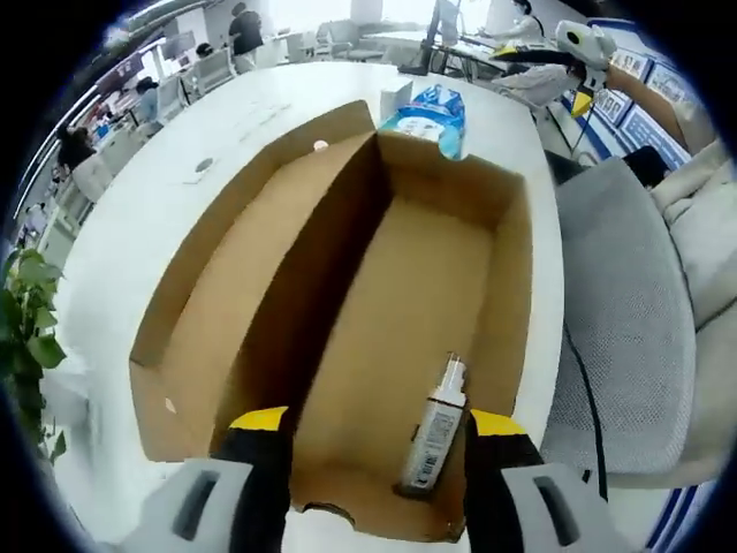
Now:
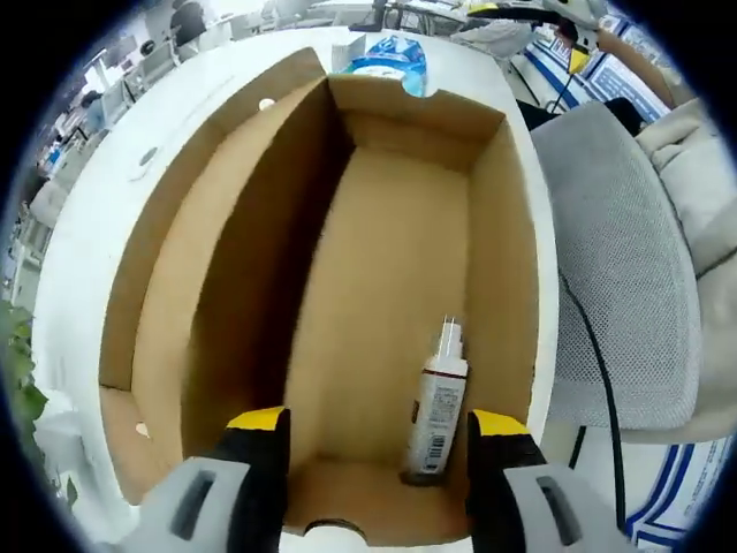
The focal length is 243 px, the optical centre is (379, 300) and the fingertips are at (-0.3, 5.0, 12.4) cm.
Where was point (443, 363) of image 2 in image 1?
[445, 394]
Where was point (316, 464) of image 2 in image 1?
[324, 469]
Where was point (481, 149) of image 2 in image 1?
[504, 209]
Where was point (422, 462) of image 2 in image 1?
[414, 477]
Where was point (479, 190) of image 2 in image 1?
[498, 247]
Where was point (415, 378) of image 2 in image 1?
[421, 404]
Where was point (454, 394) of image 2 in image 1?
[450, 420]
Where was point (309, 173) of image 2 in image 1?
[353, 217]
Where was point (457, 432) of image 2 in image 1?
[451, 449]
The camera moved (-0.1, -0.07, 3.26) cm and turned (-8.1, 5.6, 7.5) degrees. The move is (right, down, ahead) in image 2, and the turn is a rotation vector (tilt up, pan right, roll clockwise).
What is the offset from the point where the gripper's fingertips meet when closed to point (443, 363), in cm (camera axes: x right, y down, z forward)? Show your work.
Same point in image 1: (445, 394)
Lens distortion: too large to triangulate
Depth by eye ≈ 15.0 cm
Right of the camera ≈ 4.2 cm
Down from the camera ≈ 4.1 cm
From the fingertips = (right, down, depth) − fingertips = (4.2, 4.1, 15.0) − (-0.3, 5.0, 12.4) = (4.5, -0.9, 2.6) cm
Is that point where the fingertips would close? no
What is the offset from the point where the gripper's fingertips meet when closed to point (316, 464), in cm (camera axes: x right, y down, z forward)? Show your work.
Same point in image 1: (324, 469)
Lens distortion: too large to triangulate
Depth by eye ≈ 14.2 cm
Right of the camera ≈ -4.6 cm
Down from the camera ≈ 11.9 cm
From the fingertips = (right, down, depth) − fingertips = (-4.6, 11.9, 14.2) − (-0.3, 5.0, 12.4) = (-4.3, 6.9, 1.8) cm
Is that point where the fingertips would close? no
